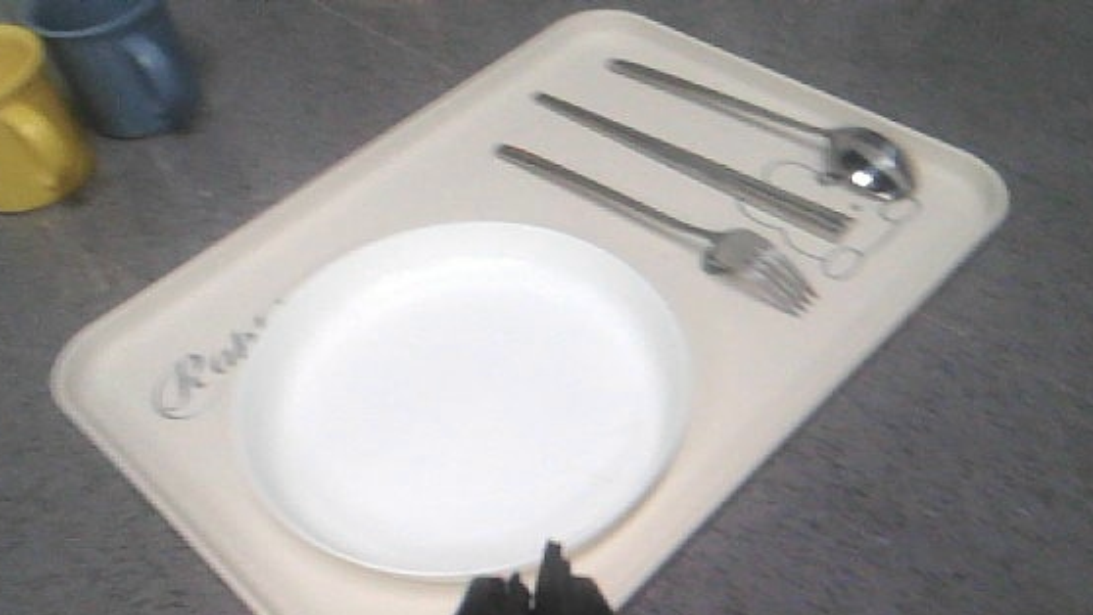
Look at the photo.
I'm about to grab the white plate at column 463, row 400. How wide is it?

Approx. 18.1 cm

